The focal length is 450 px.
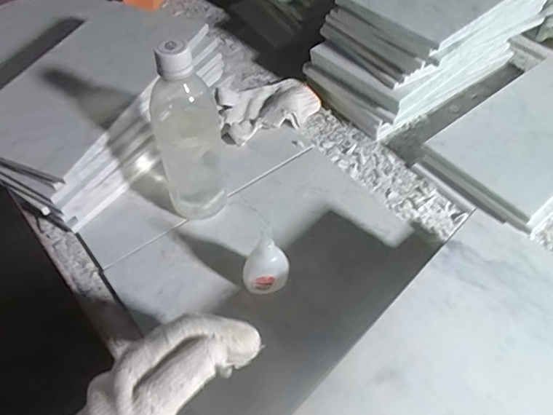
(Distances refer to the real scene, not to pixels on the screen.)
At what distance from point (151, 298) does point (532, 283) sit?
1.149 feet

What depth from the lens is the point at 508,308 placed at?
1.142ft

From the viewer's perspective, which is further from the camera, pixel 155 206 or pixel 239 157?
pixel 239 157

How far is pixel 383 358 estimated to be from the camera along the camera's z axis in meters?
0.319

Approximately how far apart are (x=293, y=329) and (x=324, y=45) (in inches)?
15.61

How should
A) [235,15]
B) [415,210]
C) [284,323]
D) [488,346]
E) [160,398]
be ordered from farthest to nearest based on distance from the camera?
[235,15]
[415,210]
[284,323]
[488,346]
[160,398]

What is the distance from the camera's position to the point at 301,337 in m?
0.436

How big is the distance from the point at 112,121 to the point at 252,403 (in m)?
0.325

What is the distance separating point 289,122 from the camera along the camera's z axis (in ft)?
2.018

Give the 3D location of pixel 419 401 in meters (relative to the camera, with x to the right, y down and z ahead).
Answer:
(0.096, 0.130, 0.303)

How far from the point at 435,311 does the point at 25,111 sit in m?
0.467

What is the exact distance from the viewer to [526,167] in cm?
54.9

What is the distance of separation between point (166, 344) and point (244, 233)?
0.744 ft

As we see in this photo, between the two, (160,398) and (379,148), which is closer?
(160,398)

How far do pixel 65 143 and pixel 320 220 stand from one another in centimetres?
29.0

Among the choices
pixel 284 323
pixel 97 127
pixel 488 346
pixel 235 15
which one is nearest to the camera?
pixel 488 346

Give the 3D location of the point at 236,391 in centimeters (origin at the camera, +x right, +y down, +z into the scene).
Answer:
(-3.6, 16.6, 40.9)

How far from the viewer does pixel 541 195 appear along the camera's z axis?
52.5cm

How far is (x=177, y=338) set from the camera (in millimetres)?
303

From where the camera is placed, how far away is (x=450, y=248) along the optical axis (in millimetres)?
381

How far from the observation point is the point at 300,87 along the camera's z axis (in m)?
0.658

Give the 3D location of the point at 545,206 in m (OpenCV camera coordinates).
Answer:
(0.310, -0.001, 0.521)
